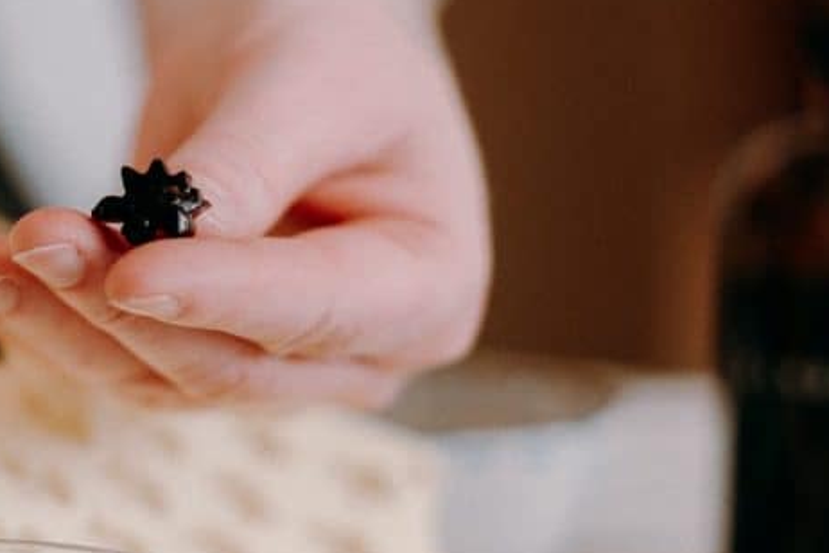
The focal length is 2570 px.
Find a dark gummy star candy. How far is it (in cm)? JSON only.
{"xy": [153, 205], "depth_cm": 42.2}
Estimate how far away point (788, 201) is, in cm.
59.3
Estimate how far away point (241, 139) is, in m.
0.446
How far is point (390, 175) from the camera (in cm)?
49.6
